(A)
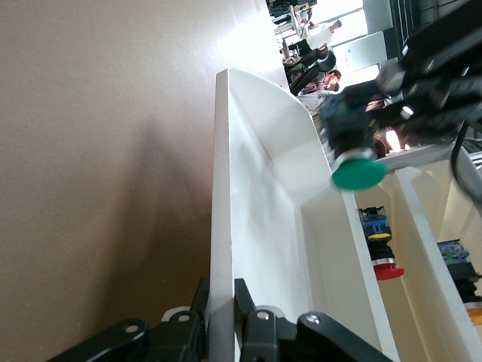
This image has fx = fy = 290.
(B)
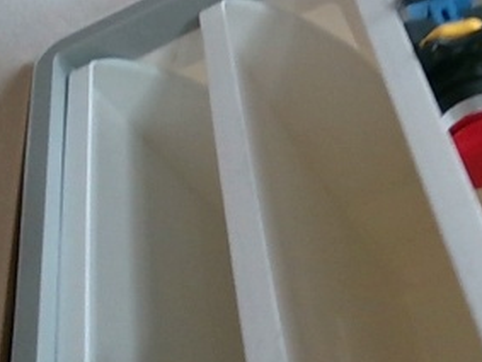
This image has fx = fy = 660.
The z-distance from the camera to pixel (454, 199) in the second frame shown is 182 mm.
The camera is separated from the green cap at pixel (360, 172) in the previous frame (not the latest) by 262 mm.
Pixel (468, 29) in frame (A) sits 229 mm from the camera.
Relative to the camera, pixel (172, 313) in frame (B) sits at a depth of 294 mm.
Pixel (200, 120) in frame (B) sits 345 mm from the camera.
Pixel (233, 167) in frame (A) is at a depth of 251 mm.
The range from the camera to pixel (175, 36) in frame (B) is 312 mm.
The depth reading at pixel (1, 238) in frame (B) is 254 mm.
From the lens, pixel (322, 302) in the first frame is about 330 mm away.
